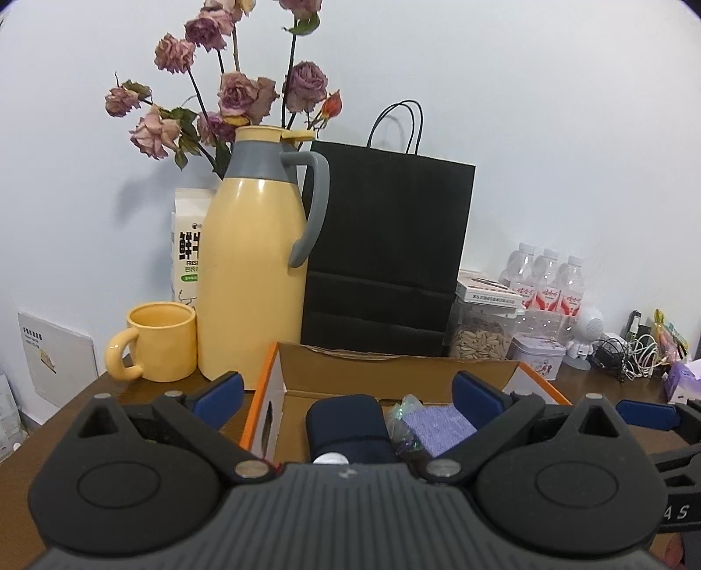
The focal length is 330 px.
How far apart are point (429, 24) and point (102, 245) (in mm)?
860

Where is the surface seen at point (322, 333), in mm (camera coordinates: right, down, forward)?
(-42, 64, 515)

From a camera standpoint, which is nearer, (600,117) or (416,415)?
(416,415)

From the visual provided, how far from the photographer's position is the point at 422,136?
1.773 feet

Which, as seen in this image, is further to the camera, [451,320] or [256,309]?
[451,320]

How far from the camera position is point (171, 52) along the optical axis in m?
0.33

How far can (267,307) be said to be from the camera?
1.180 feet

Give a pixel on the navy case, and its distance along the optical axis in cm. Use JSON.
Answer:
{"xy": [346, 421], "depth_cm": 27.6}

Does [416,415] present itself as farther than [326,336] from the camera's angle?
No

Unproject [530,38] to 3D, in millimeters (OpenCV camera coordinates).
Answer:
(391, -549, 463)

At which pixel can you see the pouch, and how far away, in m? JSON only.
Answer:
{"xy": [438, 430], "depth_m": 0.248}

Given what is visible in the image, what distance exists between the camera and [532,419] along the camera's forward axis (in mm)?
76

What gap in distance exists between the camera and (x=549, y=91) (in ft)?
1.63

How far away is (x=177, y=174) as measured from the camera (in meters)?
0.56

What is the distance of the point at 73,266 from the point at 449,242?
871mm

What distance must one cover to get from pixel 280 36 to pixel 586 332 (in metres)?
0.87

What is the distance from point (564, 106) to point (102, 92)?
1062mm

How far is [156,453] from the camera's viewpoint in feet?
0.18

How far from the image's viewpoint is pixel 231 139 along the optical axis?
0.38 meters
